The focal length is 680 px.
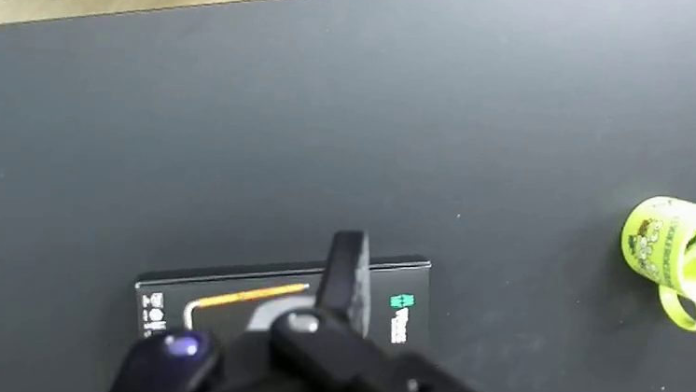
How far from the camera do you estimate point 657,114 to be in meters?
0.656

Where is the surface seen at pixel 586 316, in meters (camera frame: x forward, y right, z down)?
(0.679, 0.243, 0.124)

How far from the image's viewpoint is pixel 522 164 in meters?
0.642

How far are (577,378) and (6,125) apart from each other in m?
0.568

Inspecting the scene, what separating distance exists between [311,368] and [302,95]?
0.507 metres

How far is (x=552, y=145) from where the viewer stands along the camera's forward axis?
2.110ft

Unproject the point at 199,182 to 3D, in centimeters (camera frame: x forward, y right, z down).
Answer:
(59.7, -12.4, -1.2)

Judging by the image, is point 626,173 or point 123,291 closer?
point 123,291

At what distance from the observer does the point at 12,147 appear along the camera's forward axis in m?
0.570

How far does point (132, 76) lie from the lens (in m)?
0.576

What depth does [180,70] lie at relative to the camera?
1.905ft

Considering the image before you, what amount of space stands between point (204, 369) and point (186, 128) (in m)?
0.501

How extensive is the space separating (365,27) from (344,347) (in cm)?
51.8

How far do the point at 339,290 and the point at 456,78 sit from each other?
514 mm

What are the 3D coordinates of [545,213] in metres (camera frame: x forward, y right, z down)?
(0.653, 0.193, 0.017)

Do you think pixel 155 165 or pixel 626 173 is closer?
pixel 155 165

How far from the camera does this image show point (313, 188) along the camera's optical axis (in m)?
0.613

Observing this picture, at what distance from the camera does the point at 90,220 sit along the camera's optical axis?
1.929 ft

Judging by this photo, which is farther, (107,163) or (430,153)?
(430,153)

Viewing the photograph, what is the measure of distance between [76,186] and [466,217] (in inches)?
13.25

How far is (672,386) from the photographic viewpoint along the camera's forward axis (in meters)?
0.711
